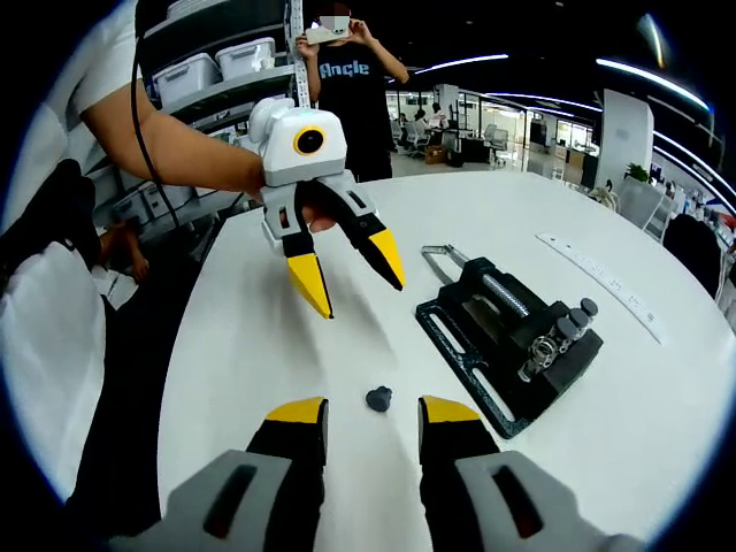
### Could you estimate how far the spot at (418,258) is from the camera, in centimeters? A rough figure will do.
About 32 cm

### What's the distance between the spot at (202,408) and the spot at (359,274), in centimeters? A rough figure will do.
About 23 cm

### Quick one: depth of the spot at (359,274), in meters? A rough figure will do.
About 0.30 m

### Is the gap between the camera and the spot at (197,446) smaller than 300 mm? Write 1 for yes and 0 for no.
1

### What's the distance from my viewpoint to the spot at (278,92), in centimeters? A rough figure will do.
About 102 cm

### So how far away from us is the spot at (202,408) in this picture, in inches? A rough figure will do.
About 6 in

